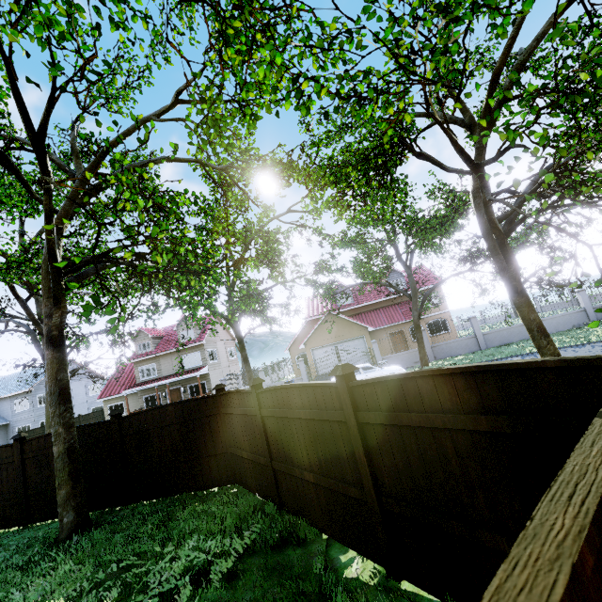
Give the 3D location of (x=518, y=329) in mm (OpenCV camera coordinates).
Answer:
(15633, 2060, 21609)

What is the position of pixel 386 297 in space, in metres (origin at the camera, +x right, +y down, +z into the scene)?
(9.29, -0.36, 32.84)

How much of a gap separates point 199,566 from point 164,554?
1106mm

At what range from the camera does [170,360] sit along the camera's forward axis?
101ft

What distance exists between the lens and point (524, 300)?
9.02 m

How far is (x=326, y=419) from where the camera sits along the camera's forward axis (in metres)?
4.41

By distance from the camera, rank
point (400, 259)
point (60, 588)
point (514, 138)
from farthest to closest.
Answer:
point (400, 259)
point (60, 588)
point (514, 138)

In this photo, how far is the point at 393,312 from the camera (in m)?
32.0

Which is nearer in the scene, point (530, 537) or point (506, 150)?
point (530, 537)

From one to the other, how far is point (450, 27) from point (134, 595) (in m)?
9.37

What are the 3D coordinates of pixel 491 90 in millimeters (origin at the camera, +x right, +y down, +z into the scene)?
(5181, -5718, 8188)

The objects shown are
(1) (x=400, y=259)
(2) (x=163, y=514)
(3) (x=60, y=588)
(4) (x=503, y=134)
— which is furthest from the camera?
(1) (x=400, y=259)

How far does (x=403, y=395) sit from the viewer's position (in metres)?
3.30

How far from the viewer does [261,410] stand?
613 centimetres

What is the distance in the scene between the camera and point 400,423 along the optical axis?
335 centimetres

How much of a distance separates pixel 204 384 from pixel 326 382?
28.2m

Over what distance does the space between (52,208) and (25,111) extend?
2150 millimetres

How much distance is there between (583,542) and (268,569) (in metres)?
5.14

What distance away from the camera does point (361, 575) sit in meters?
3.74

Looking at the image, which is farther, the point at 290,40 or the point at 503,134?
the point at 290,40

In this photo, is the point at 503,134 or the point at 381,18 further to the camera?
the point at 381,18

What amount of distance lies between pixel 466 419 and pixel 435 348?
21.6m

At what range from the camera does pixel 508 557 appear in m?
0.59
